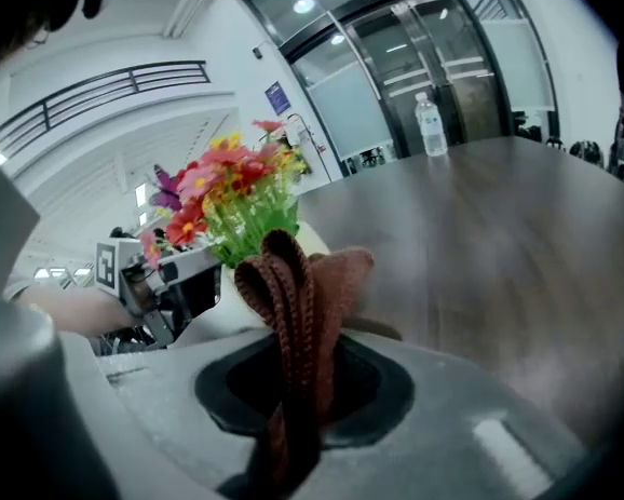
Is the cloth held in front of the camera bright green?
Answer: No, the cloth in front of the camera is brown.
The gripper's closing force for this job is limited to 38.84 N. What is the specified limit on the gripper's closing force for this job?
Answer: The gripper's closing force is limited to 38.84 N.
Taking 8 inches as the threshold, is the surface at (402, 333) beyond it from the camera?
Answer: No
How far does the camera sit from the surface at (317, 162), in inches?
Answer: 84.4 inches
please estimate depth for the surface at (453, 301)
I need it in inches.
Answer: 4.2 inches
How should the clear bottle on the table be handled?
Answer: It should be grasped gently around its body and kept upright, so that it is neither crushed nor tipped over.
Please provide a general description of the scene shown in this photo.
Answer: The photo shows a dark wooden table in a bright indoor space with white walls, with a clear bottle standing towards the far side. Colourful flowers in a pale container stand to the left, and a brown piece of fabric is in the foreground near the gripper. Glass doors and a raised walkway with a dark railing are visible in the background.
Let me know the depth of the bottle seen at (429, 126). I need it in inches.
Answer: 13.7 inches
